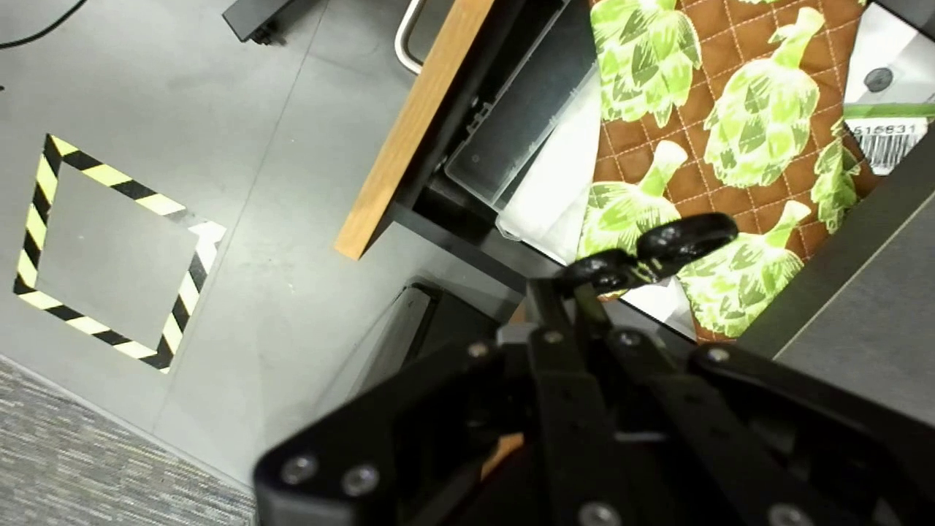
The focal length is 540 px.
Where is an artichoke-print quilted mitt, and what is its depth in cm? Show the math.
Location: (701, 153)
Opposite edges: (594, 170), (868, 170)
Span in the image = 868 - 594 = 274 px
Physical span ~ 17.8 cm
Distance = focal length * physical span / span in the image = 540 * 17.8 / 274 = 35.1 cm
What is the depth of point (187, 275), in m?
1.321
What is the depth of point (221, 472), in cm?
153.6
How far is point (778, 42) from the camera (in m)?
0.305
